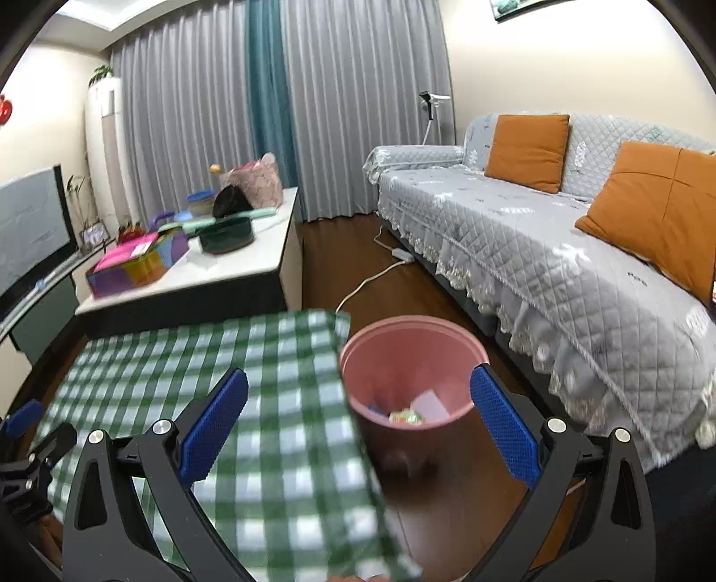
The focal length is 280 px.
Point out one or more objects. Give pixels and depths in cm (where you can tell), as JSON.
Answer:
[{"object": "pink trash bin", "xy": [412, 331], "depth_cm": 53.2}, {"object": "white power cord", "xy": [372, 278]}, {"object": "wooden floor", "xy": [448, 493], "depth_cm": 44.0}, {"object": "grey quilted sofa", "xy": [560, 251], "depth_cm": 43.3}]

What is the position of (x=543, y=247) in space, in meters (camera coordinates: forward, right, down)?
(0.473, 0.386, -0.096)

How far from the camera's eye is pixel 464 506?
40.4 centimetres

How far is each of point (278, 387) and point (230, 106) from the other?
7.451 feet

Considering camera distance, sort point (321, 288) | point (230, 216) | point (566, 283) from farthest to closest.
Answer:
point (321, 288) → point (230, 216) → point (566, 283)

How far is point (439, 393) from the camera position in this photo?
550mm

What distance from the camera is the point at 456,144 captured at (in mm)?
2068

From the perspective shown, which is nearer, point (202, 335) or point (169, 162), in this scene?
point (202, 335)

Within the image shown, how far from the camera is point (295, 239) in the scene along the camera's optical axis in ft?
2.93

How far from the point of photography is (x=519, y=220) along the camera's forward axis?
0.59 meters

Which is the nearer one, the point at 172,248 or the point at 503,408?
the point at 503,408

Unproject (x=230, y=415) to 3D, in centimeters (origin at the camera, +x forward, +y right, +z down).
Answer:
(8.9, -4.8, 4.6)

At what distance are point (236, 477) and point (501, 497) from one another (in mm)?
516

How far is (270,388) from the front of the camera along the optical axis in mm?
360

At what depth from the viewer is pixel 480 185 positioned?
3.446ft

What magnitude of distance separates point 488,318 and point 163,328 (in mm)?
849

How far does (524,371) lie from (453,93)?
2.35 metres

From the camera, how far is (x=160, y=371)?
39.0cm
